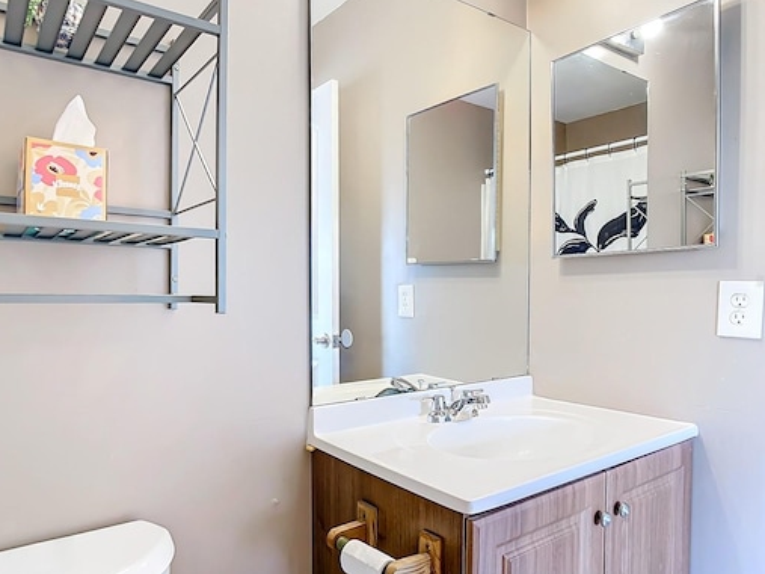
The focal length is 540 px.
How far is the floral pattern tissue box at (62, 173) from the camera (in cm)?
78.3
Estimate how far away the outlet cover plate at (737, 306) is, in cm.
117.3
